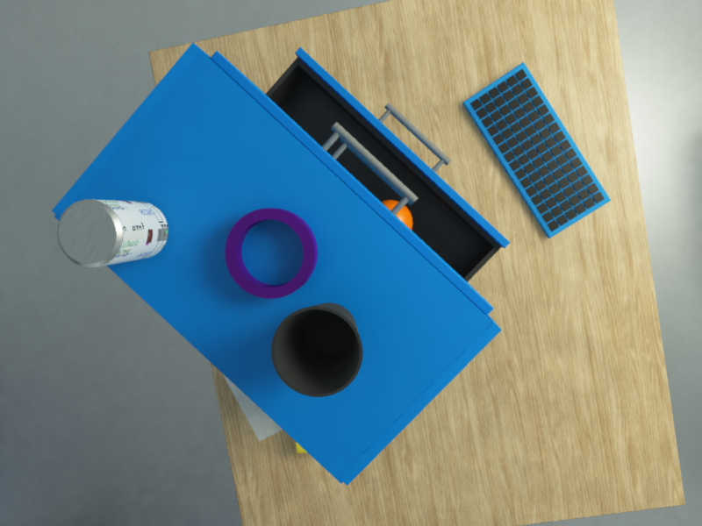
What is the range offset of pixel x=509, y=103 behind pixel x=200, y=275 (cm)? 39.3 cm
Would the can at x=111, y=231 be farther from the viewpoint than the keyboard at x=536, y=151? No
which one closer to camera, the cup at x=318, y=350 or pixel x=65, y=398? The cup at x=318, y=350
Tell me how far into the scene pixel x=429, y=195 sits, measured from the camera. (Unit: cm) 99.1 cm
